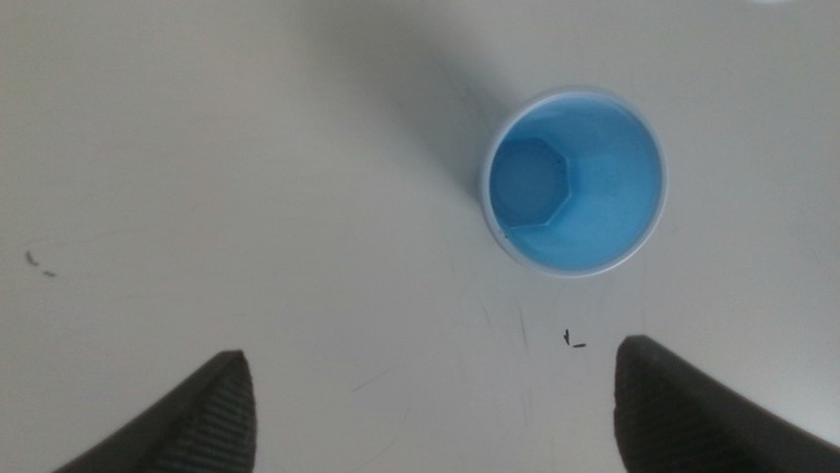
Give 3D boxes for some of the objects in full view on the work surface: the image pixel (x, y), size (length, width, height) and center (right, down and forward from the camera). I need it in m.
blue plastic cup: [572, 184]; [0.069, 0.056, 0.075]; [0.062, -0.022, 0.261] m

